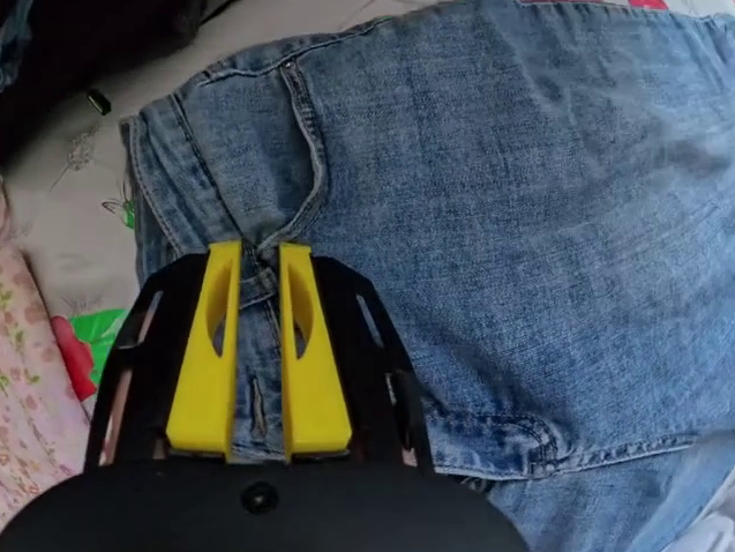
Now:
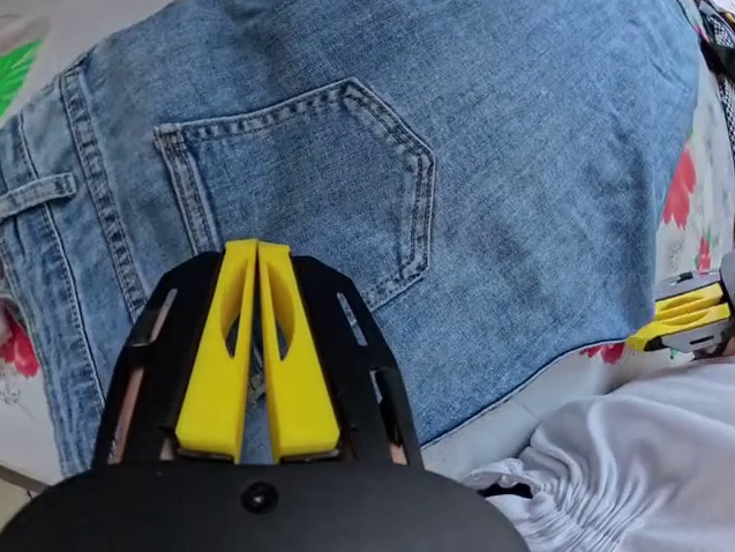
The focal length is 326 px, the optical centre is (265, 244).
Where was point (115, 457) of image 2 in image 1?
on the gripper
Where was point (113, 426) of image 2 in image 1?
on the gripper
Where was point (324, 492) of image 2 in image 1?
on the gripper
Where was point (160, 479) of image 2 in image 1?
on the gripper
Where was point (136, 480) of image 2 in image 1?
on the gripper
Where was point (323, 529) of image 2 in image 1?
on the gripper
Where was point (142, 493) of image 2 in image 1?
on the gripper
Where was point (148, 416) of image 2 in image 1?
on the gripper
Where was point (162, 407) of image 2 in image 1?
on the gripper
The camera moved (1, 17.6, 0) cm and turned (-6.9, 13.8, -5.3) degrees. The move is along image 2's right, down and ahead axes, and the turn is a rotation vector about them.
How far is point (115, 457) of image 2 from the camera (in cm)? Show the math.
In image 1: it moves with the camera, so can't triangulate
Estimated depth: about 5.5 cm
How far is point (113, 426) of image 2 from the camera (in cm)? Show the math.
In image 1: it moves with the camera, so can't triangulate
Estimated depth: about 6.1 cm
